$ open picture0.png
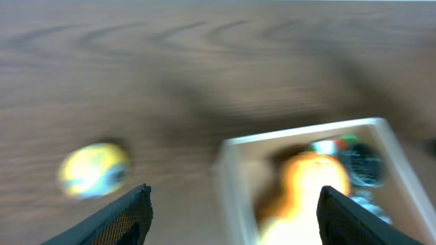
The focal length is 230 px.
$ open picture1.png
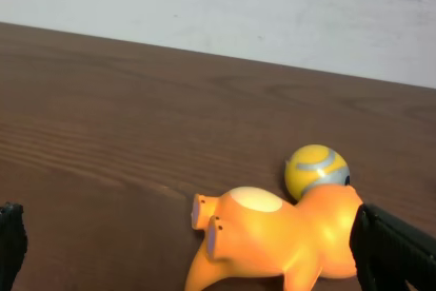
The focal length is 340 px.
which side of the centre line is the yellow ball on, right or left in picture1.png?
right
